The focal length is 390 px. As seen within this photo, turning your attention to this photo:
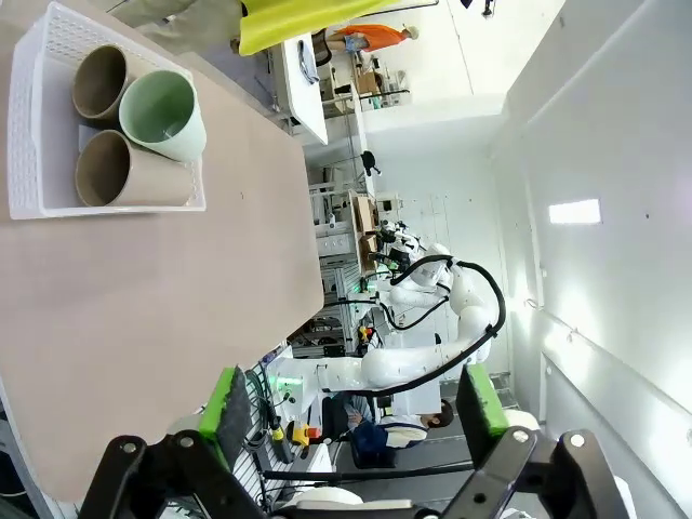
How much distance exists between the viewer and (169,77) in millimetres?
354

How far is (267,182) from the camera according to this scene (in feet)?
3.185

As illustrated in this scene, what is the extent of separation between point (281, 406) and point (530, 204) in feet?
11.488

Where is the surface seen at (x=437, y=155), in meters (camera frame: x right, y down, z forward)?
(1.201, -1.428, 4.873)

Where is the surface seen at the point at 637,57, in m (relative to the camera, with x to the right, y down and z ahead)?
(1.638, -1.161, 1.524)

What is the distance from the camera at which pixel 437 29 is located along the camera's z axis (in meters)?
4.304

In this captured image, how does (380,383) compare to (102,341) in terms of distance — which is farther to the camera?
(380,383)

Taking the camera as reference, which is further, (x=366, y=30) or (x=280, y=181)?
(x=366, y=30)

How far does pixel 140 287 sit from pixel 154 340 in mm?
74

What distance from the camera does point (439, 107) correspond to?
4.040 metres

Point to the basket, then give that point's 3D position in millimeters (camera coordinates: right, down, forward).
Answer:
(27, 142), at (-326, -126, 292)

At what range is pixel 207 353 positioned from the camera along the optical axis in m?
0.610

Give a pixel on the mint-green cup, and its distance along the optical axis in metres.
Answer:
[163,111], 0.394 metres

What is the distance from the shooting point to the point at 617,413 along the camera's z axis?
2.156 metres

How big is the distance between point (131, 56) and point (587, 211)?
3040mm

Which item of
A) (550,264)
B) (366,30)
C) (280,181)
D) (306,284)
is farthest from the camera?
(366,30)

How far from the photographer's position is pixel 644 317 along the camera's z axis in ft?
6.206

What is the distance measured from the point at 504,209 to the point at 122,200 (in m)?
4.931

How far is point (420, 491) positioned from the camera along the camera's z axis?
121.67 inches
